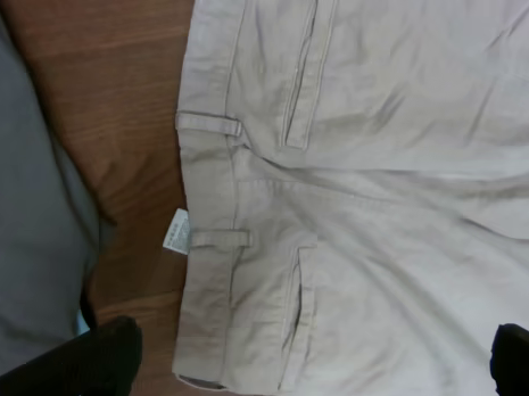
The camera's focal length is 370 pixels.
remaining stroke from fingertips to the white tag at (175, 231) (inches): 8.4
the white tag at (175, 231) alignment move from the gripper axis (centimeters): left: 12.7 / down: 9.2
